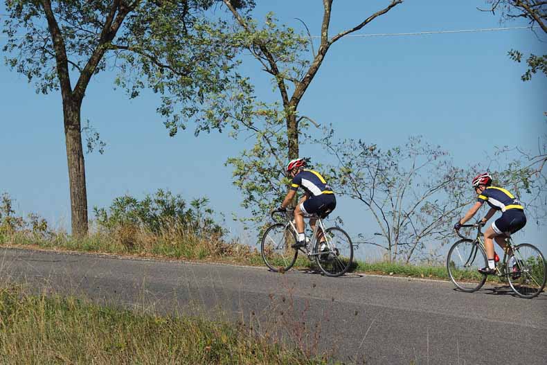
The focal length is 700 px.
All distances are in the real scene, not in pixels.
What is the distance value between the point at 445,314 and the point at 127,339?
176 inches

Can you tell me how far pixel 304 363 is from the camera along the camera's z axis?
6559 millimetres

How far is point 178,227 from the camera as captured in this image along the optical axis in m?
17.5

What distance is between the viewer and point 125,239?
59.6ft

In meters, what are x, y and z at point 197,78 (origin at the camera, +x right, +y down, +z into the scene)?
(-2.34, -3.20, 21.69)

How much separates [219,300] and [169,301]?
737 mm

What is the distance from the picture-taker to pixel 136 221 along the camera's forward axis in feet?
61.7

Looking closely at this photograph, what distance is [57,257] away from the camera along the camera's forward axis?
16.3m

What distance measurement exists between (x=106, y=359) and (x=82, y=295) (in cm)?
329

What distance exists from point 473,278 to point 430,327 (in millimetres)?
4868

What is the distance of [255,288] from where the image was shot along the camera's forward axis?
11.6 metres

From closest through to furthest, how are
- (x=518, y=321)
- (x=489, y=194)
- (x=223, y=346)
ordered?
(x=223, y=346) → (x=518, y=321) → (x=489, y=194)

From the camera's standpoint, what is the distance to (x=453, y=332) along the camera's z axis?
8523 millimetres

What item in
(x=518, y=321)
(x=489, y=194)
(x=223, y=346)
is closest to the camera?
(x=223, y=346)

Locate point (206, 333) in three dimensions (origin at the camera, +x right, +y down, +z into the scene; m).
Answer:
(-0.71, 1.61, 7.50)

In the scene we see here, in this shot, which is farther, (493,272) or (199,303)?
(493,272)

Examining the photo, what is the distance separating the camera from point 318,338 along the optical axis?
7.86 meters

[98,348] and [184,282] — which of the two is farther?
[184,282]

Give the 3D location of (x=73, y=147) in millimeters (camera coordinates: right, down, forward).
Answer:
(-6434, -1133, 22594)

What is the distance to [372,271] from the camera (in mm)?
14539

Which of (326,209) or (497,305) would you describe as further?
(326,209)

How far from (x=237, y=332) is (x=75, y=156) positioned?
648 inches

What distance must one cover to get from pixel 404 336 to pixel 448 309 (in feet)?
6.78
